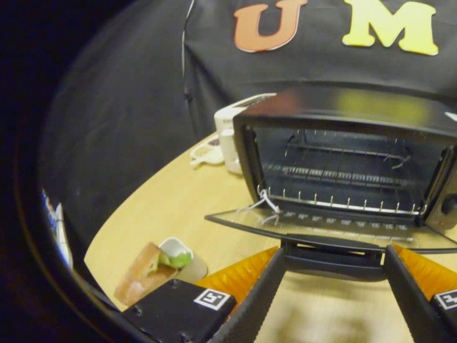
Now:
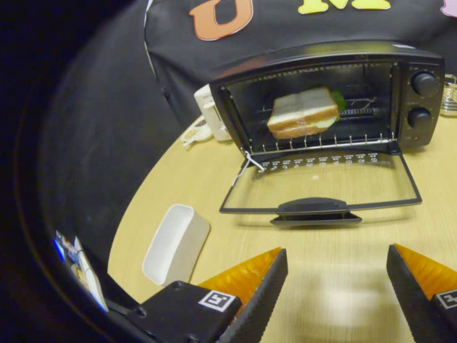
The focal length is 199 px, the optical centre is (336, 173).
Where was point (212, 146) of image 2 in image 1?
[221, 174]
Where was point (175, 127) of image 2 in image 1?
[189, 134]
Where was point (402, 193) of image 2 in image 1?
hidden
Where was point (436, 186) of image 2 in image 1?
hidden
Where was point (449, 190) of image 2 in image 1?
out of view
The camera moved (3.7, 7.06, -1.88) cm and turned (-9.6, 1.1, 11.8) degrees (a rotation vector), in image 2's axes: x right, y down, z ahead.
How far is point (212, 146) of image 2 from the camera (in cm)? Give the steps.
In image 1: (221, 174)
Lens distortion: too large to triangulate
Estimated depth ≈ 43.9 cm
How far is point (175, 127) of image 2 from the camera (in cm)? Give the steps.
In image 1: (189, 134)
Lens distortion: too large to triangulate
Estimated depth ≈ 65.6 cm
